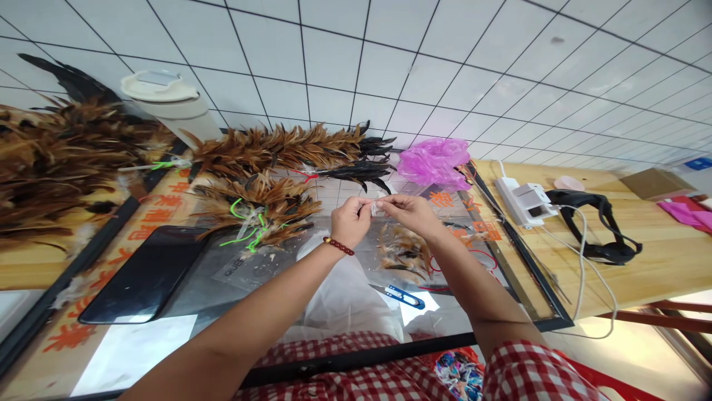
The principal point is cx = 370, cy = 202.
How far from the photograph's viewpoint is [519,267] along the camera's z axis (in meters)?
0.400

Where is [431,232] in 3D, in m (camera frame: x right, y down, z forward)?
(0.090, 0.059, 0.261)

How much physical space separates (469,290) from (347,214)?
0.239 meters

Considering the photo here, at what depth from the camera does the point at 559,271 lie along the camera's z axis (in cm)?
43.6

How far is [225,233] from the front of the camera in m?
0.303

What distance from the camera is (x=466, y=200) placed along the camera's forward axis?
521 millimetres

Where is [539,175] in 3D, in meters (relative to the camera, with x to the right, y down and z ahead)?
(0.673, -0.141, 0.699)

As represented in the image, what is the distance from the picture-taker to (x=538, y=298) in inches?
14.31

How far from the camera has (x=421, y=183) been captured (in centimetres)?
46.3

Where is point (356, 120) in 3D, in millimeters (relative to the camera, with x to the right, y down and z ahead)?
(-38, -278, 451)

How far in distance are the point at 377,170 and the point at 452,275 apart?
31.2cm

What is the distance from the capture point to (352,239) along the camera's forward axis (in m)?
0.283

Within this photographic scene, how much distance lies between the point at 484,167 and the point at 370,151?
1.528 feet

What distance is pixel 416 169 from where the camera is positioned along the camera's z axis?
45.3 centimetres

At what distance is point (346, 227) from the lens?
10.93 inches
